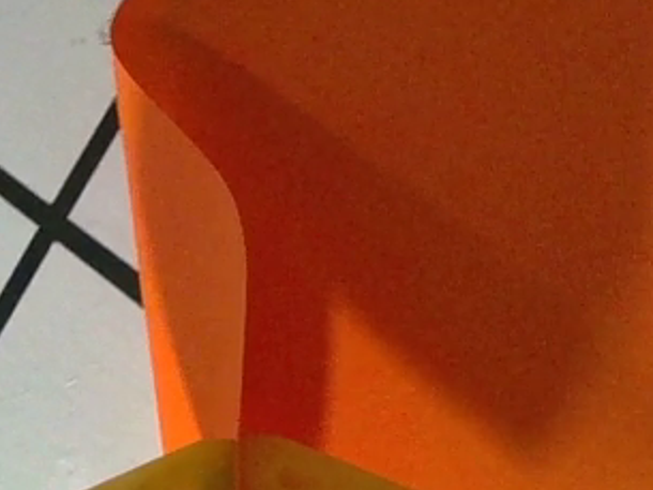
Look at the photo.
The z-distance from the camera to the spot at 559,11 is 10.3 centimeters.
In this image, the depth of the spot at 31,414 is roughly 12.5 centimeters.
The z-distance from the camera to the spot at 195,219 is 11.0 centimeters.
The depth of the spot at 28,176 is 13.0 centimeters.
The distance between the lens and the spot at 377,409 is 10.4 centimeters.
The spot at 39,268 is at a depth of 12.7 centimeters.
